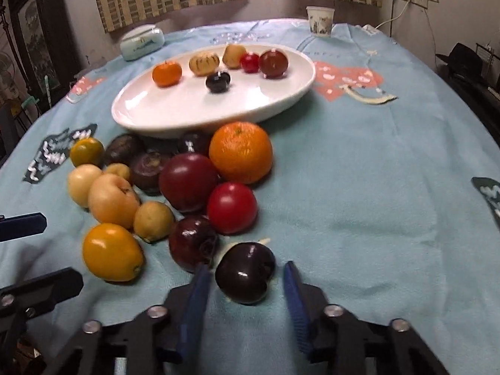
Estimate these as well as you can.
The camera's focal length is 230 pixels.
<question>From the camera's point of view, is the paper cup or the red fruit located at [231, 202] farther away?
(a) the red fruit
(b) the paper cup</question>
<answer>b</answer>
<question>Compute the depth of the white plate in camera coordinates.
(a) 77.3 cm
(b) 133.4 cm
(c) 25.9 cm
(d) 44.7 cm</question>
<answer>c</answer>
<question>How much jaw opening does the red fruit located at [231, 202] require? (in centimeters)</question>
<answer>3.0 cm.</answer>
